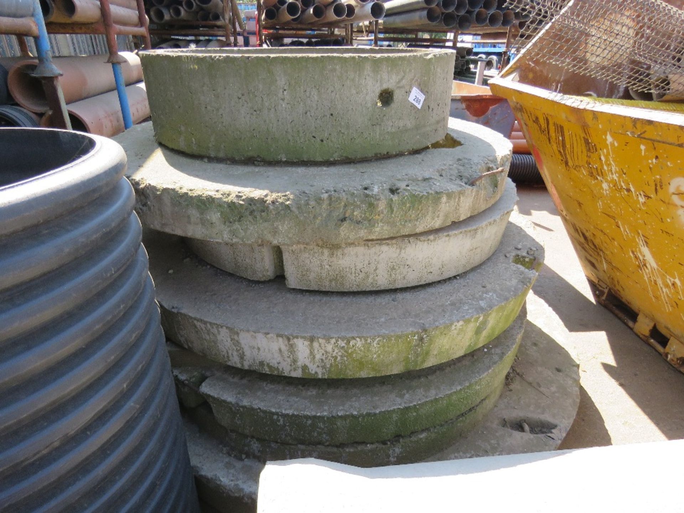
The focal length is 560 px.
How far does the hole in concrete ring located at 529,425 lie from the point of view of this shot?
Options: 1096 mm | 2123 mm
2123 mm
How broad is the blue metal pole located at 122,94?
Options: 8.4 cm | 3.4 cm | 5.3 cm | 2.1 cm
5.3 cm
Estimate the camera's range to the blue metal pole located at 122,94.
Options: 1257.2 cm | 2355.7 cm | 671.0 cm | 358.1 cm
358.1 cm
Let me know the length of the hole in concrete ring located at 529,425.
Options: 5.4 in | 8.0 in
8.0 in
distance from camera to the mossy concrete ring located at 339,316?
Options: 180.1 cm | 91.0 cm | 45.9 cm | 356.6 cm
180.1 cm
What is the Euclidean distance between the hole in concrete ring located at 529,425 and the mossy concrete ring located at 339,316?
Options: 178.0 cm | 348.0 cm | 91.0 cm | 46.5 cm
91.0 cm
